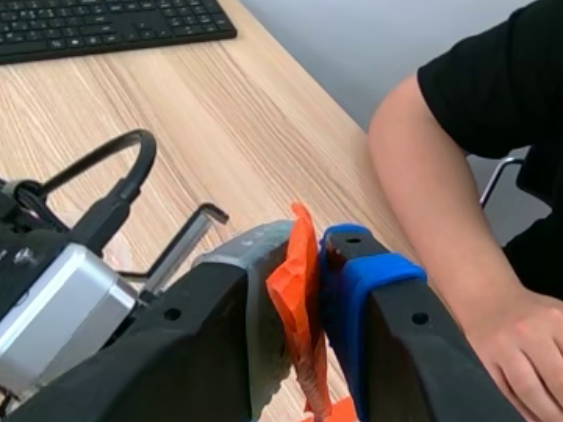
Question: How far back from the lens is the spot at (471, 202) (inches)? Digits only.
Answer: 21.4

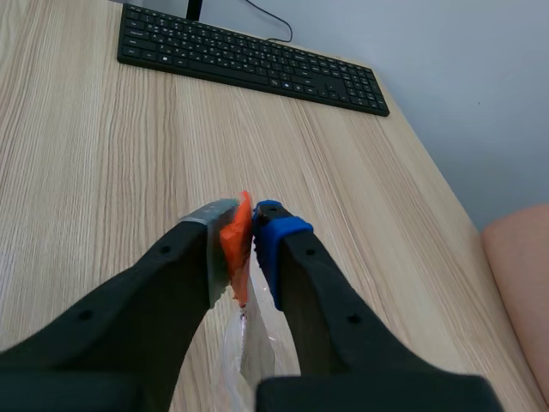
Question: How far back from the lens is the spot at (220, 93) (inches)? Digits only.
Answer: 17.3

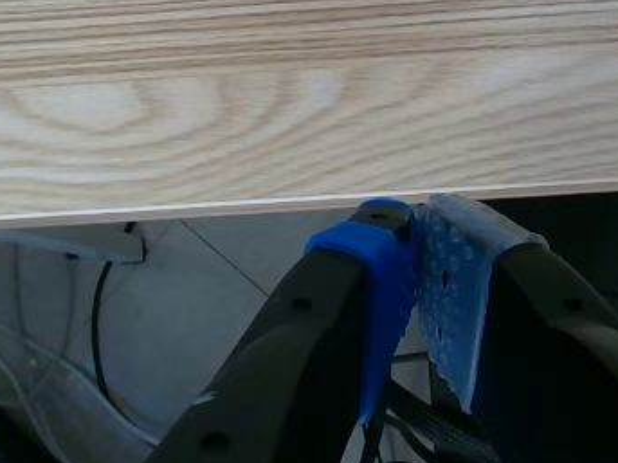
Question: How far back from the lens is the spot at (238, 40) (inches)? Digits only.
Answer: 7.4

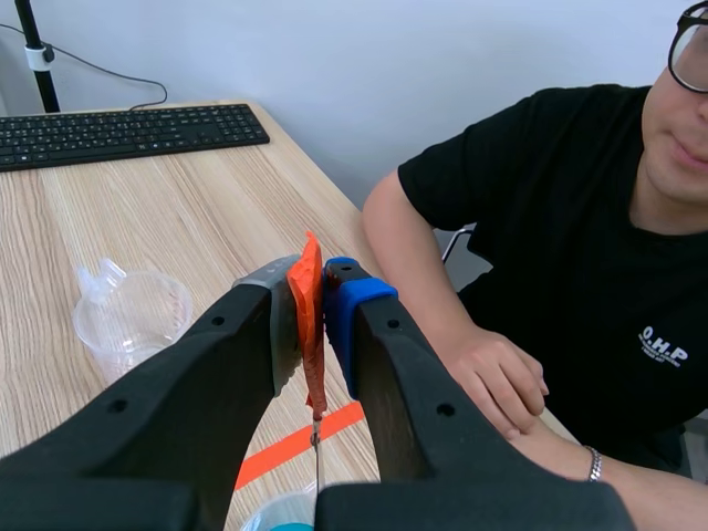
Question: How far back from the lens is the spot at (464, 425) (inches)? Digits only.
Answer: 2.4

